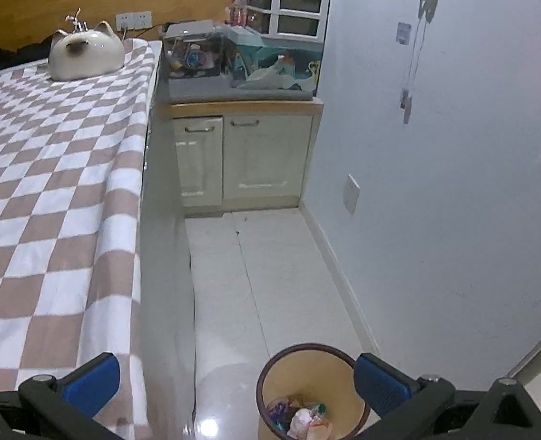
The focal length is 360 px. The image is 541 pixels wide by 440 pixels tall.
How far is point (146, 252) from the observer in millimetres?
269

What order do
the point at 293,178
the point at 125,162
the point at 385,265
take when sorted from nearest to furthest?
the point at 125,162 → the point at 385,265 → the point at 293,178

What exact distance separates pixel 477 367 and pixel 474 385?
43mm

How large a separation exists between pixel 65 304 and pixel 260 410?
0.551 meters

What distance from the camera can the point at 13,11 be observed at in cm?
116.2

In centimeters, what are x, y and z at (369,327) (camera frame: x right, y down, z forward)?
(31.9, 33.0, 105.5)

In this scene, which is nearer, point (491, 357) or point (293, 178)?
point (491, 357)

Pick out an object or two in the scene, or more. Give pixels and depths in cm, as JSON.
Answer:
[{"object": "cream cabinet", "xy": [242, 159], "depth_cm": 140.3}, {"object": "brown-and-white checked cloth", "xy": [0, 212], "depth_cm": 27.5}, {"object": "white wall", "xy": [452, 164], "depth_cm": 68.5}, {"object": "cat-shaped ceramic", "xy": [85, 52], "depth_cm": 62.2}]

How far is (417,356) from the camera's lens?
2.648 ft

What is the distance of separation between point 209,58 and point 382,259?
1.014 metres

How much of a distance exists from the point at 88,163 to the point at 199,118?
3.075 feet

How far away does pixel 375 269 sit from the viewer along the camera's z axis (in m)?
1.030

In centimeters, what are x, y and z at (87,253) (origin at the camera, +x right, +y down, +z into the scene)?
(-13.5, 2.2, 23.8)

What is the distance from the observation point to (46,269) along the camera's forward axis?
22.2cm

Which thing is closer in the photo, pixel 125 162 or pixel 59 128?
pixel 125 162

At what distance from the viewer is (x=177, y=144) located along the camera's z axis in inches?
49.88

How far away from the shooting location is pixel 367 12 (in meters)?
0.903

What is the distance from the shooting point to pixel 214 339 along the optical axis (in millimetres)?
1045
